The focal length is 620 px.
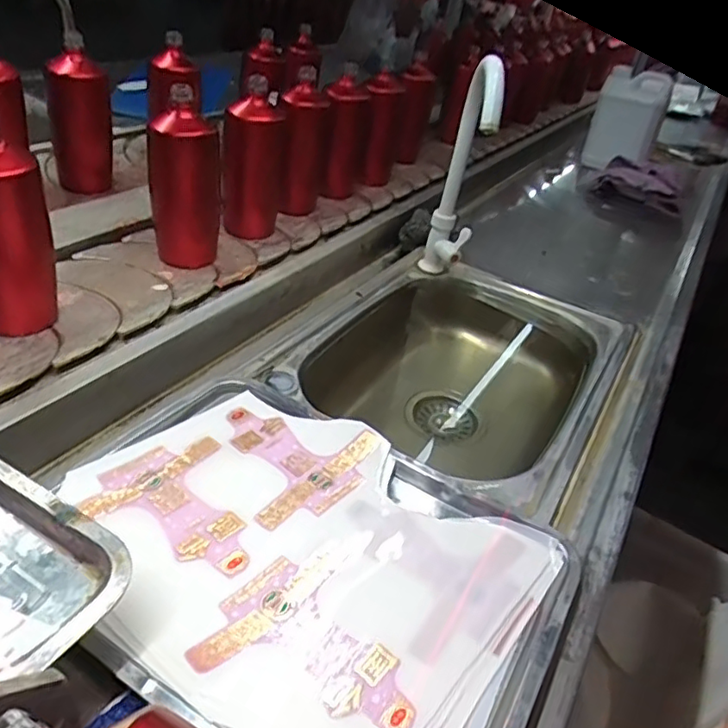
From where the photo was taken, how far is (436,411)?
0.787 meters

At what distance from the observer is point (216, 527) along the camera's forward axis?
1.586 feet

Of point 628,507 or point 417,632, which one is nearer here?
point 417,632

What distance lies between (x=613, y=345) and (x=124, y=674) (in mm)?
705

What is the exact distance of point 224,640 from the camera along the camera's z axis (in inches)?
15.99

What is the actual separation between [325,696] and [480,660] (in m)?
0.109

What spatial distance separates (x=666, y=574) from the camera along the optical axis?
1099 mm

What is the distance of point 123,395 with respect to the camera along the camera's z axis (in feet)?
2.030

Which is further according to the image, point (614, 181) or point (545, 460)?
point (614, 181)

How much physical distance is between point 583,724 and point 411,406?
22.09 inches

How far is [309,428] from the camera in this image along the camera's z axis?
585mm

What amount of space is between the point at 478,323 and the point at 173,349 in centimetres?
52.6

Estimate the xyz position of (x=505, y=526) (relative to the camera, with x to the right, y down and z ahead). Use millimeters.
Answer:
(119, 137, 518)

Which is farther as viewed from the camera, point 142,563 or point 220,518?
point 220,518

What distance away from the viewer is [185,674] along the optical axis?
37.9 cm

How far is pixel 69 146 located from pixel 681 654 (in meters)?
1.260

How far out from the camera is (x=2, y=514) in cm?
41.3

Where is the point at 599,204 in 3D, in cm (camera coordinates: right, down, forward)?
(54.0, -36.6, 141.5)

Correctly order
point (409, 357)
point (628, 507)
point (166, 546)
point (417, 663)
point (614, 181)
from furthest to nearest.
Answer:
point (614, 181)
point (409, 357)
point (628, 507)
point (166, 546)
point (417, 663)

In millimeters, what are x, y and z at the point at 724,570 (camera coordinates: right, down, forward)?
(641, 368, 1096)

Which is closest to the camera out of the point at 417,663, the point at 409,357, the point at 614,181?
the point at 417,663

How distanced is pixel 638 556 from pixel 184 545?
93.3 centimetres

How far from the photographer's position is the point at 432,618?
1.458 feet
